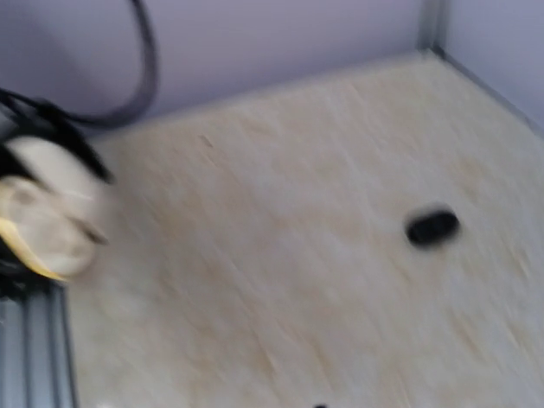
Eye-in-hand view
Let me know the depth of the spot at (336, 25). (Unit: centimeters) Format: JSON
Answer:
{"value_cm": 76.1}
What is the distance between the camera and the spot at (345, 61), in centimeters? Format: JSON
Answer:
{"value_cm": 82.3}
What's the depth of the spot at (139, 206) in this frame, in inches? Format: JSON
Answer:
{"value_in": 21.9}
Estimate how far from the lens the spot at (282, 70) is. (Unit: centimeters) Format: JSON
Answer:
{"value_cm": 78.3}
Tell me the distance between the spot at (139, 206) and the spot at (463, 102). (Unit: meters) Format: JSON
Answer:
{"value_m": 0.526}
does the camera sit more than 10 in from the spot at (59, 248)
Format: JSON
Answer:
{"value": false}
